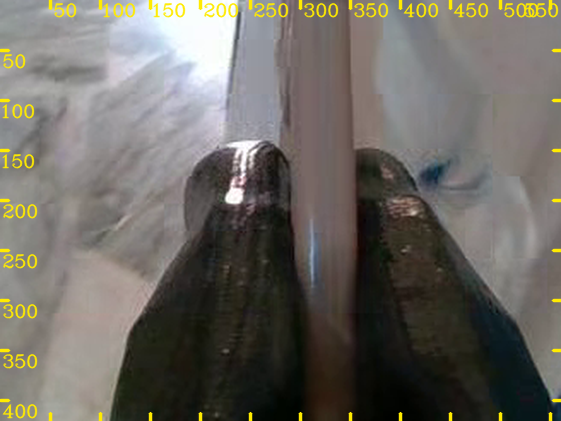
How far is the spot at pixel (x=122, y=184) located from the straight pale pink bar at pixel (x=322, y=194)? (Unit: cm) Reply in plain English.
The distance separating the spot at pixel (x=122, y=184) and the straight pale pink bar at pixel (x=322, y=194) is roughly 117.7 centimeters.
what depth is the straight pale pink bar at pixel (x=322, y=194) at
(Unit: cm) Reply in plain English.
The camera's distance to the straight pale pink bar at pixel (x=322, y=194) comes out to 7.0 centimeters.
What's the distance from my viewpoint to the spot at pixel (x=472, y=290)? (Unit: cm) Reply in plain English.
Seen from the camera, the spot at pixel (x=472, y=290) lies at a depth of 6.5 centimeters.
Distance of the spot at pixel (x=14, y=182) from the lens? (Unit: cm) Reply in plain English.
From where the picture was taken, the spot at pixel (x=14, y=182) is about 120.5 centimeters away.
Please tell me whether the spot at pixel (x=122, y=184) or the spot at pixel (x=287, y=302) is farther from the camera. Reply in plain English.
From the camera's viewpoint, the farther of the spot at pixel (x=122, y=184) and the spot at pixel (x=287, y=302) is the spot at pixel (x=122, y=184).
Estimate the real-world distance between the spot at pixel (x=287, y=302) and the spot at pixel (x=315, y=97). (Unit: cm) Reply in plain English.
The spot at pixel (x=315, y=97) lies at a distance from the spot at pixel (x=287, y=302) of about 2.3 centimeters.
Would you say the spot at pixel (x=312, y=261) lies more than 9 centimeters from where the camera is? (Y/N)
N.
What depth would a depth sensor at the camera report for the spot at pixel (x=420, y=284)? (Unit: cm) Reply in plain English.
The spot at pixel (x=420, y=284) lies at roughly 6.4 centimeters from the camera.
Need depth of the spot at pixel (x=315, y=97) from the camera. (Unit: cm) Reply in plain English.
The image puts the spot at pixel (x=315, y=97) at a depth of 7.4 centimeters.
